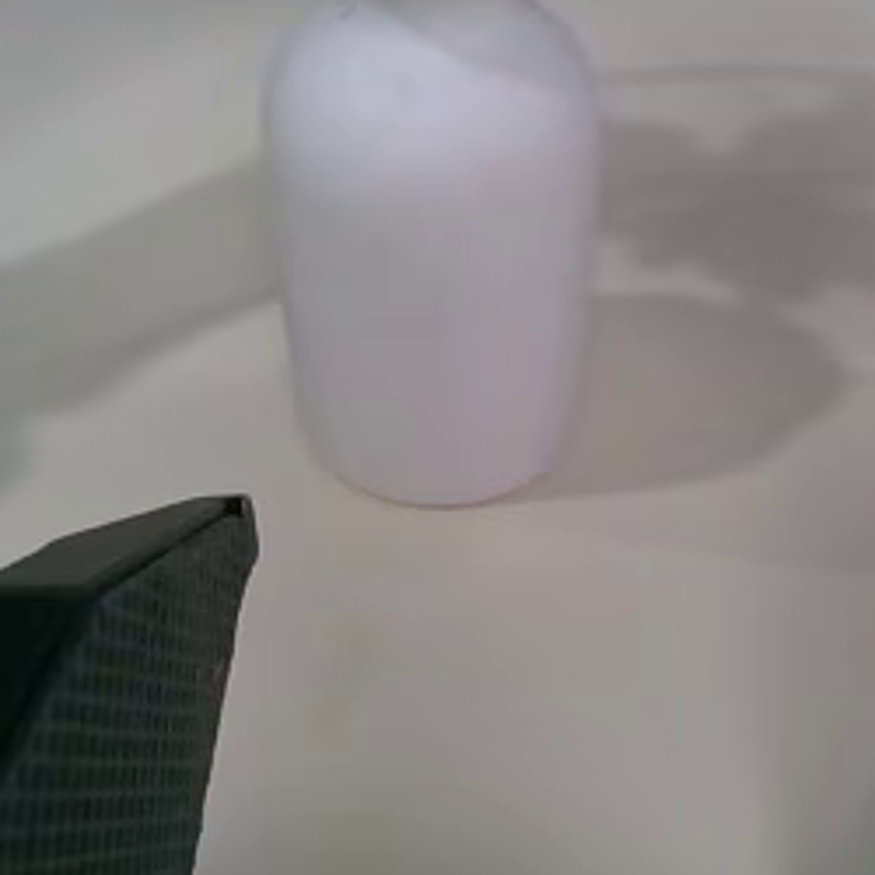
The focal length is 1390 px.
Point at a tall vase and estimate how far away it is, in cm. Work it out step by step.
Location: (435, 117)
Opposite edges: (271, 190), (596, 190)
Span in the image = 596 − 271 = 325 px
True span ≈ 7.1 cm
Depth = focal length × true span / span in the image = 1390 × 7.1 / 325 = 30.4 cm
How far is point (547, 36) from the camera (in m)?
0.29
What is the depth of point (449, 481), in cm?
33.4
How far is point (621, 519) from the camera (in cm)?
34.4
